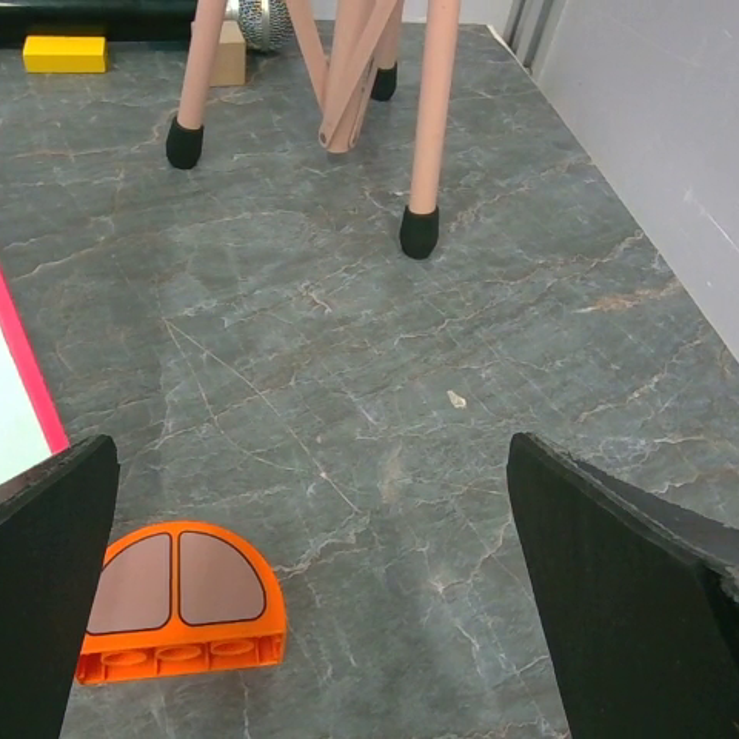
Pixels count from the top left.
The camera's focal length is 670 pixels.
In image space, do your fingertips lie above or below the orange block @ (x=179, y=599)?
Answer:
In the camera image, the fingertips are above the orange block @ (x=179, y=599).
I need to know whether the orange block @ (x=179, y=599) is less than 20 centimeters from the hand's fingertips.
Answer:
Yes
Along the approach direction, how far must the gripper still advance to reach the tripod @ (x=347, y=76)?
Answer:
Along the tool axis, the tripod @ (x=347, y=76) sits beyond the tool tip by 9.9 inches.
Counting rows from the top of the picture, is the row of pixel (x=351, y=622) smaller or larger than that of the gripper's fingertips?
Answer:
The row number is larger for pixel (x=351, y=622).
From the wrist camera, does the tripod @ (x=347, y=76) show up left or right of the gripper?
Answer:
To bring the tool in line with the tripod @ (x=347, y=76), nudge it right.
